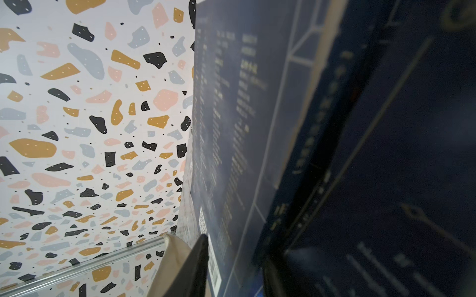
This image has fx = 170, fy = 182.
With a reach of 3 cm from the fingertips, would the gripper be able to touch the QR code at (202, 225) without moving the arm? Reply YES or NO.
NO
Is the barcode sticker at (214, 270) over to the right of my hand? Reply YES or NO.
NO
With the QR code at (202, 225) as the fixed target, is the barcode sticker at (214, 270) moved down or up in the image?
Up
